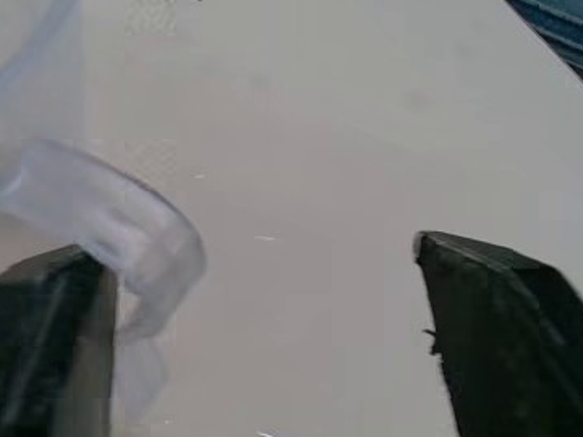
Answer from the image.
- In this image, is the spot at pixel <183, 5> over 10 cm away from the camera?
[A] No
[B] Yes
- [B] Yes
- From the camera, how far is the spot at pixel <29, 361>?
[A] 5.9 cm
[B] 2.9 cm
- [A] 5.9 cm
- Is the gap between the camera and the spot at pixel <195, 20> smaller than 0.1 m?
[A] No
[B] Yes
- [A] No
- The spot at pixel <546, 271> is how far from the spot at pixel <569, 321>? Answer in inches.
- 0.4 in
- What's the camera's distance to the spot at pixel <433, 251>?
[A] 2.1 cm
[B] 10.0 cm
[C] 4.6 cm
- [B] 10.0 cm
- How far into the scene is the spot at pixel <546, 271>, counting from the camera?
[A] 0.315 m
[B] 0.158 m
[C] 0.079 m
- [C] 0.079 m
